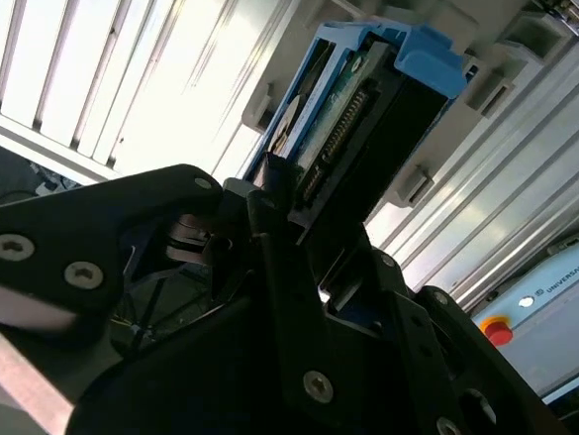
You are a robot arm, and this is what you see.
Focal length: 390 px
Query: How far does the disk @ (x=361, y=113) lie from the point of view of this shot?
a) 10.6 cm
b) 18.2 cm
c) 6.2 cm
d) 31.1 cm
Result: a) 10.6 cm
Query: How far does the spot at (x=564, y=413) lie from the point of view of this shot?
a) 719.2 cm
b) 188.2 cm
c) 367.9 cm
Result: b) 188.2 cm
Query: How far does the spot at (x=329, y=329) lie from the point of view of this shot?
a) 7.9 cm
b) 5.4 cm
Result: a) 7.9 cm
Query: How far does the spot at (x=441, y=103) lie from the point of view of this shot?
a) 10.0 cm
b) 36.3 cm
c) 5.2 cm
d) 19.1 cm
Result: a) 10.0 cm
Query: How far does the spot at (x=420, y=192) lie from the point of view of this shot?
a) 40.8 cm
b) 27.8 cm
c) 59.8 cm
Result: a) 40.8 cm
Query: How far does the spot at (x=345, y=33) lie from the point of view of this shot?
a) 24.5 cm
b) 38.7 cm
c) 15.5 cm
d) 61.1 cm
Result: c) 15.5 cm
